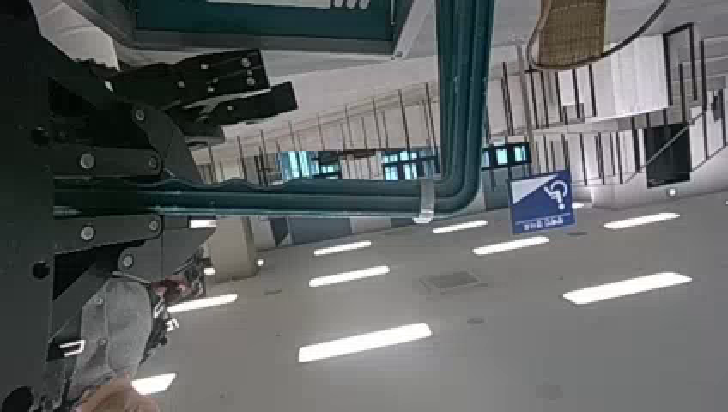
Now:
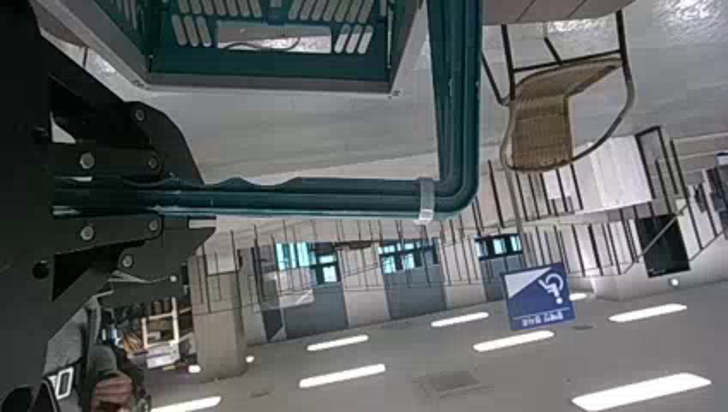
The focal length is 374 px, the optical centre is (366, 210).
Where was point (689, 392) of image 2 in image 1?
[669, 288]
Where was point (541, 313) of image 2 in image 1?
[543, 218]
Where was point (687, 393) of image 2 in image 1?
[667, 289]
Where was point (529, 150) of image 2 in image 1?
[558, 45]
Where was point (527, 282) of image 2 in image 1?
[533, 188]
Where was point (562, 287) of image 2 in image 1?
[565, 194]
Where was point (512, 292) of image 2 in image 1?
[517, 198]
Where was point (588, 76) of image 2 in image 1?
out of view
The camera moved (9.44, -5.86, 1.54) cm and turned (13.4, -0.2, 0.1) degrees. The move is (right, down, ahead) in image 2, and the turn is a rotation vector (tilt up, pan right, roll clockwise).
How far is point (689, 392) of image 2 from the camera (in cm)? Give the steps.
Match in image 1: (669, 288)
Lens distortion: small
Without the rotation = (669, 288) rotated by (-13.4, 0.2, -0.1) degrees = (696, 386)
Parallax in x = 696 - 689 = 7 px, too small to triangulate
Depth ≈ 316.9 cm
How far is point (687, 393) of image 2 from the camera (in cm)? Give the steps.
Match in image 1: (667, 289)
Lens distortion: small
Without the rotation = (667, 289) rotated by (-13.4, 0.2, -0.1) degrees = (694, 387)
Parallax in x = 694 - 687 = 7 px, too small to triangulate
Depth ≈ 313.4 cm
